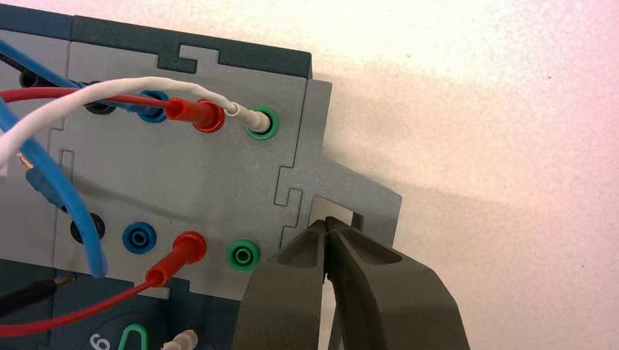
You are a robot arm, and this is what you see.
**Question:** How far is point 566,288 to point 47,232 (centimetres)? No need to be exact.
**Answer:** 32cm.

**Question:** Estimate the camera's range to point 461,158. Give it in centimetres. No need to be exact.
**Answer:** 21cm.

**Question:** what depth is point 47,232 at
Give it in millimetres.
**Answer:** 135mm.

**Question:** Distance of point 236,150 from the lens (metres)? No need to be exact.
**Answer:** 0.13m.

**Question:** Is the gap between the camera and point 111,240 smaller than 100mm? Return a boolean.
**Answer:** False

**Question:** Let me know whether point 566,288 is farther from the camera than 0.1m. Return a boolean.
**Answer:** True

